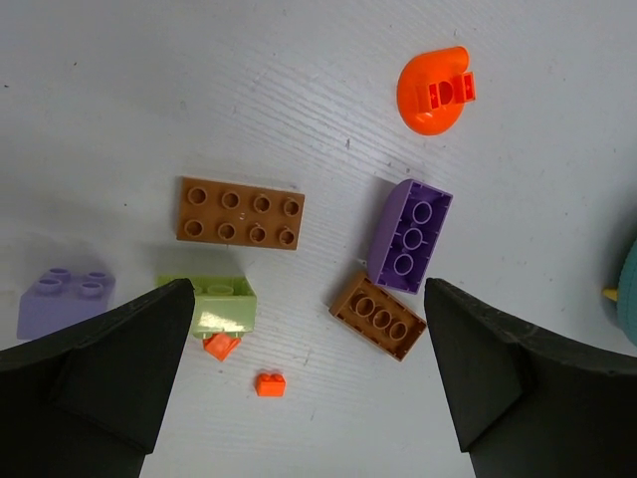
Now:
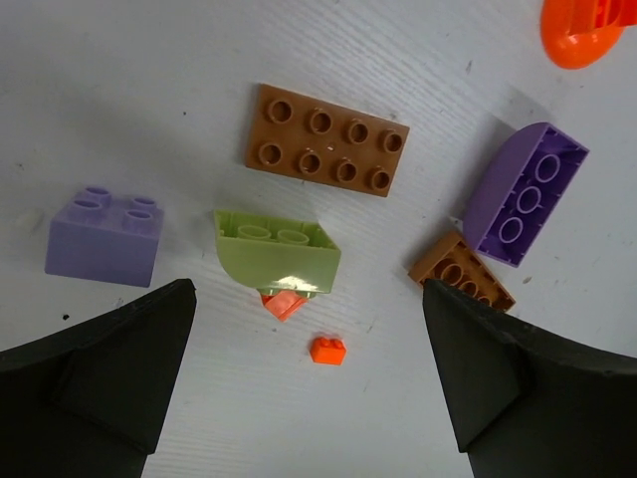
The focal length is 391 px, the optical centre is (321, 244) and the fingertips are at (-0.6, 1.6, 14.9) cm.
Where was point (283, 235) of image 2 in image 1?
[212, 289]
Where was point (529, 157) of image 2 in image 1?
[403, 206]
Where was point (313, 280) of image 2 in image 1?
[237, 322]
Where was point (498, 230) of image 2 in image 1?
[392, 265]
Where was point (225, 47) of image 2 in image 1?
[151, 153]
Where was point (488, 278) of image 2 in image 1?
[398, 306]
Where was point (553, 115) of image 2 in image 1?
[426, 170]
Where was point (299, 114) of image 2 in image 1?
[212, 196]
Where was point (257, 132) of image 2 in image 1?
[182, 213]
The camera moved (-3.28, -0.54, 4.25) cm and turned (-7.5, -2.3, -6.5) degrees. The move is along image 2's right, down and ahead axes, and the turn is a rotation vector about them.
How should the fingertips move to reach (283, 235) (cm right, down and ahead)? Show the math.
Match in image 1: (212, 289)
Lens distortion: small
Corrected for the turn = (212, 289) rotated by (7.5, 2.3, 6.5) degrees = (228, 226)
Parallax in x = 228 - 283 = -55 px
Pixels from centre = 228 - 321 = -93 px
Depth = (focal length * move right - pixels from centre * move ahead) / parallax = (391 * (-3.28) - (-93) * 4.25) / (-55) = (-1282.48 - (-395.25)) / (-55) = -887.23 / (-55) = 16.1 cm
Right of the camera = (x - centre x) * depth / focal length = (283 - 321) * 16.1 / 391 = -1.6 cm
Down from the camera = (y - centre y) * depth / focal length = (235 - 244) * 16.1 / 391 = -0.4 cm
From the fingertips = (right, down, depth) - fingertips = (-1.6, -0.4, 16.1) - (-0.6, 1.6, 14.9) = (-1.0, -2.0, 1.2) cm
Would closing now pinch that exact spot? no
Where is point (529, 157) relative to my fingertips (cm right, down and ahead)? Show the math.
Match in image 1: (403, 206)
Lens distortion: small
Corrected for the turn = (403, 206) rotated by (7.5, 2.3, 6.5) degrees = (428, 164)
Parallax in x = 428 - 529 = -101 px
Pixels from centre = 428 - 321 = 107 px
Depth = (focal length * move right - pixels from centre * move ahead) / parallax = (391 * (-3.28) - 107 * 4.25) / (-101) = (-1282.48 - 454.75) / (-101) = -1737.23 / (-101) = 17.2 cm
Right of the camera = (x - centre x) * depth / focal length = (529 - 321) * 17.2 / 391 = 9.1 cm
Down from the camera = (y - centre y) * depth / focal length = (157 - 244) * 17.2 / 391 = -3.8 cm
From the fingertips = (right, down, depth) - fingertips = (9.1, -3.8, 17.2) - (-0.6, 1.6, 14.9) = (9.7, -5.4, 2.3) cm
Would closing now pinch that exact spot? no
